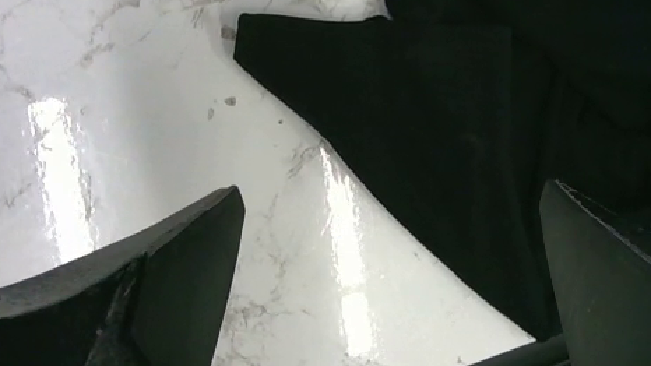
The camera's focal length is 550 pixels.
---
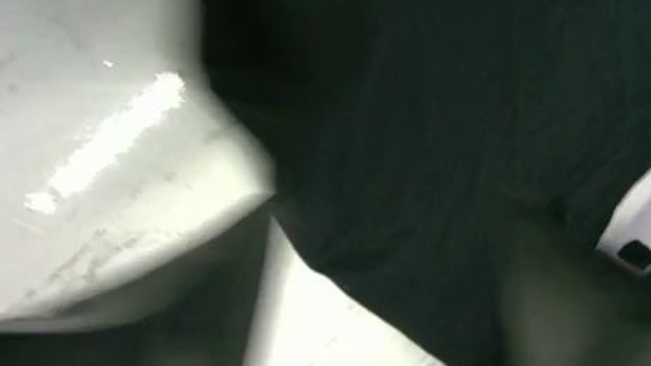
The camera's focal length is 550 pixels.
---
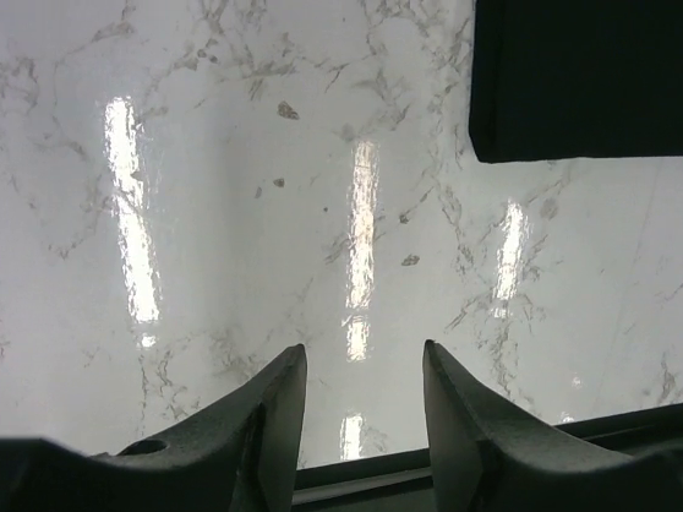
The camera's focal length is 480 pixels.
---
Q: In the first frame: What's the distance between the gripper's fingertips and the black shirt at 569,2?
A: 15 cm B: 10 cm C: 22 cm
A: C
